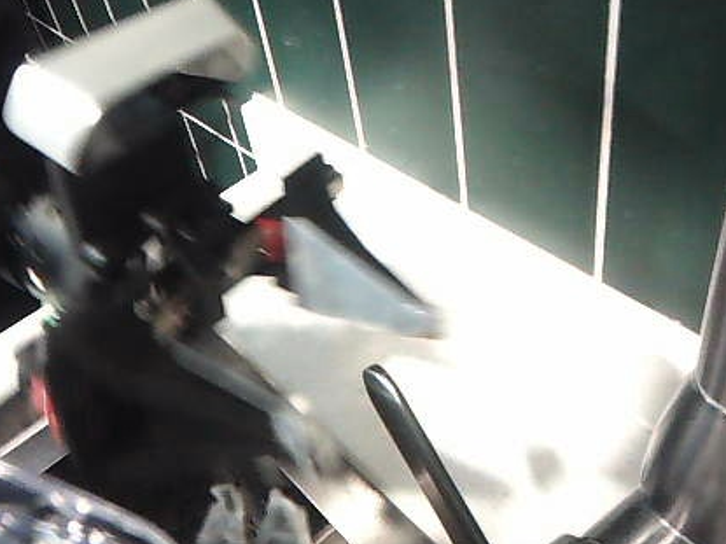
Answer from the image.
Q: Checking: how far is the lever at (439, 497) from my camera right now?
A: Approx. 22.8 cm
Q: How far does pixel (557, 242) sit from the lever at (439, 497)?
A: Approx. 16.8 cm
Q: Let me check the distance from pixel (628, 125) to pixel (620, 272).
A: Approx. 7.4 cm
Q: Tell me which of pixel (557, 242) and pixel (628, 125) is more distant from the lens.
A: Pixel (557, 242)
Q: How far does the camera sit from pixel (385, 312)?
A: Approx. 26.2 cm
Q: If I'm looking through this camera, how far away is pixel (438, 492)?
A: Approx. 22.7 cm
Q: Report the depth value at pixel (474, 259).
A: Approx. 41.2 cm
